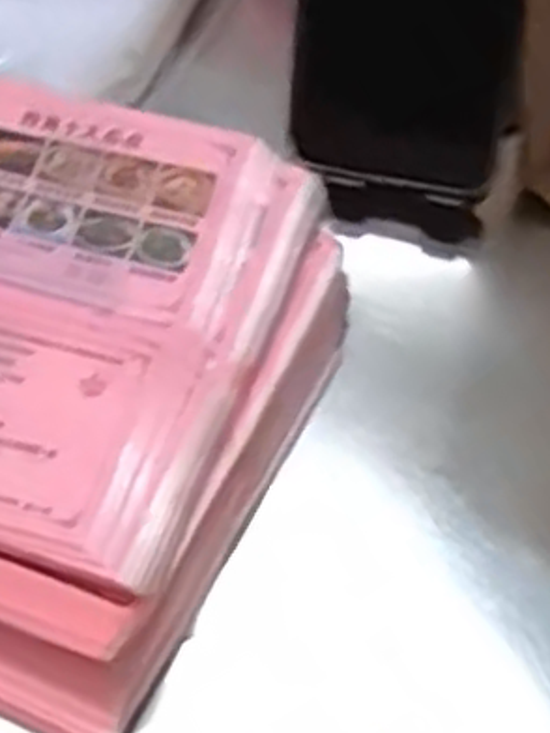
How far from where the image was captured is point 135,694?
1.087 ft

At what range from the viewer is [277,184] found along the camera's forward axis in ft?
1.29

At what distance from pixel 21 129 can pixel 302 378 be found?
0.13 meters

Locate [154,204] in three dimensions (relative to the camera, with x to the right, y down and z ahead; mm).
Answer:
(-41, -54, 397)

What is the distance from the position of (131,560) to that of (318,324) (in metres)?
0.11

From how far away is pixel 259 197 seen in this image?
392 millimetres

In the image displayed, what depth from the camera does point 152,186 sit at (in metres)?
0.40

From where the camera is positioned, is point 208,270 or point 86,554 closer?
point 86,554

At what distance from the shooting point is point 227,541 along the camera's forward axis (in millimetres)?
361

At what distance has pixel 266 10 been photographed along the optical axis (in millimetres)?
500

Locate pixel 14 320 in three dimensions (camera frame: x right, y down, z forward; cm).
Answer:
(-8.3, -1.4, 37.1)

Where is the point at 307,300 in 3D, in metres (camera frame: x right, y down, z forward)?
(0.011, -0.022, 0.388)

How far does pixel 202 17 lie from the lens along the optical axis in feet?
1.59

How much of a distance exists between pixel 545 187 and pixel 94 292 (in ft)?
0.56

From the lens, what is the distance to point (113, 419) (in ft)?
1.14

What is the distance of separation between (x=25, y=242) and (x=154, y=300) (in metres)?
0.05

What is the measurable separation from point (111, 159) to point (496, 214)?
0.499ft

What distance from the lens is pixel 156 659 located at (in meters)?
0.34

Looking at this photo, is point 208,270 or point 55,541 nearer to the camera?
point 55,541

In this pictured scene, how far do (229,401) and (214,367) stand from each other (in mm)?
12
